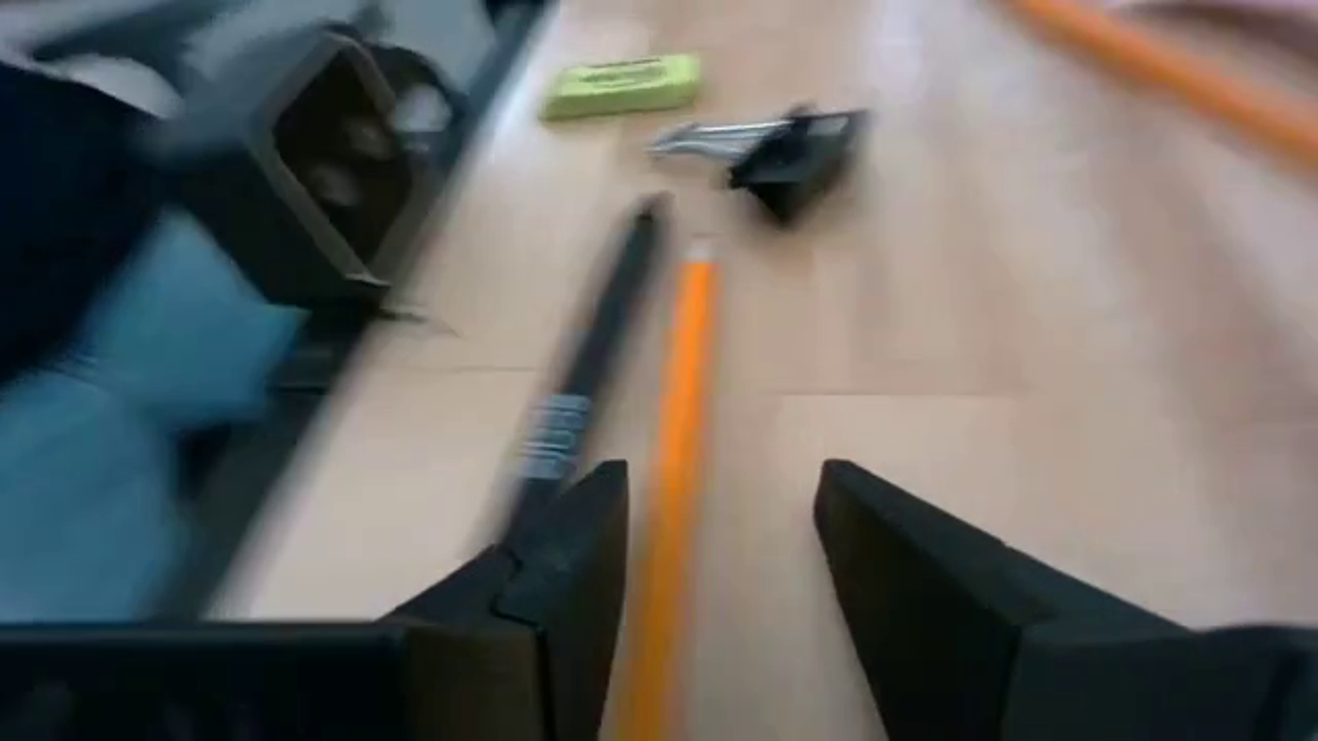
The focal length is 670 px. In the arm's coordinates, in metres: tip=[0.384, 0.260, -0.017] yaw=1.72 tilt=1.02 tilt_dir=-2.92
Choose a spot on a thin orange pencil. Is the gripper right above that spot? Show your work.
Thin orange pencil: at (664, 474)
Where the gripper would land: (726, 485)
Error right in the image ≈ -0.010 m
Error up in the image ≈ 0.000 m
Image right, in the arm's axes = (cos(yaw), sin(yaw)) = (cos(1.72), sin(1.72)) = (-0.149, 0.989)
Image up, in the arm's axes = (-sin(yaw), cos(yaw)) = (-0.989, -0.149)
Move = error right · image right + error up · image up = -0.010 · (-0.149, 0.989) + 0.000 · (-0.989, -0.149) = (0.001, -0.010) m
New position = tip + move = (0.384, 0.260) + (0.001, -0.010) = (0.385, 0.250) m
Length of the move = √(0.001² + (-0.010)²) = 0.010 m
Lined up (within 0.02 m)? 0.010 < 0.02, so yes
